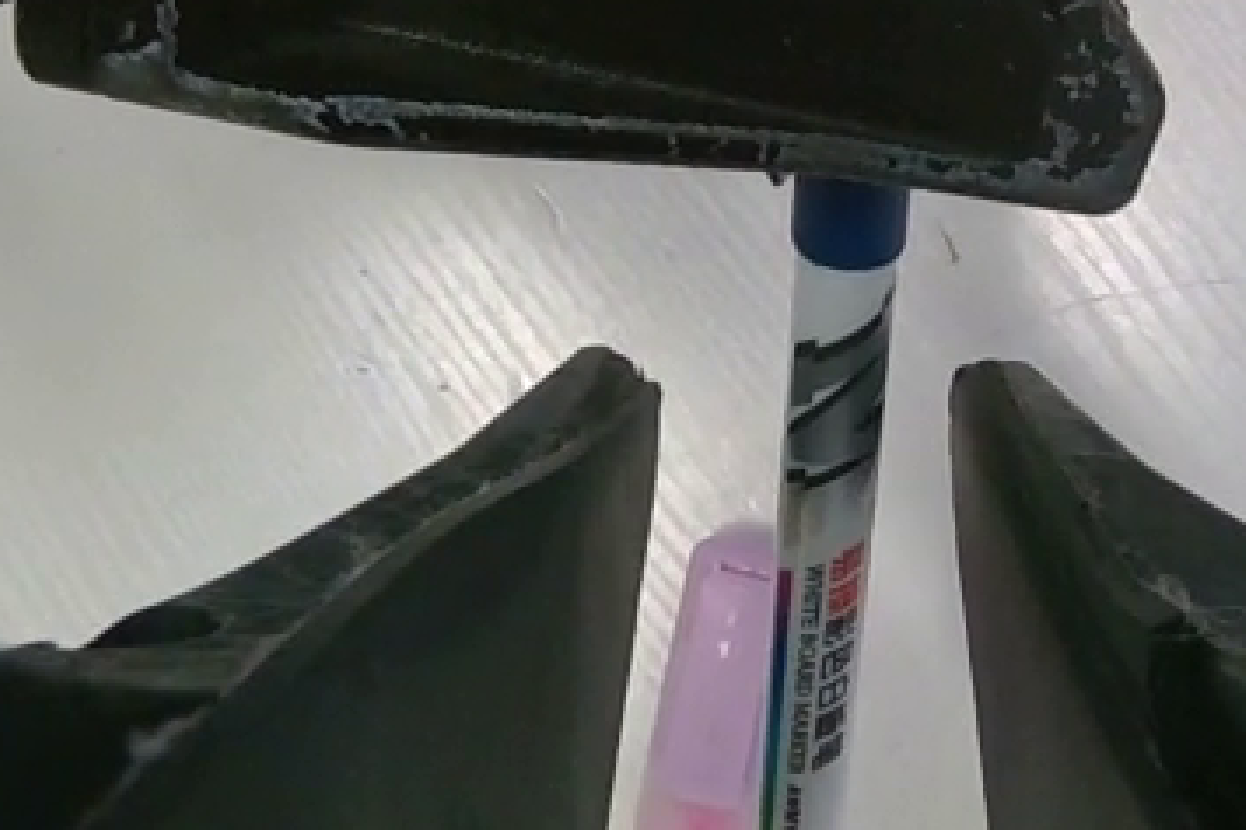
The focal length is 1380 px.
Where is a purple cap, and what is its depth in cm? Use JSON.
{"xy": [708, 744], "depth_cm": 24.0}
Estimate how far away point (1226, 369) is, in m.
0.249
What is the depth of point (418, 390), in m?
0.268
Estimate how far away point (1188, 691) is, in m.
0.061
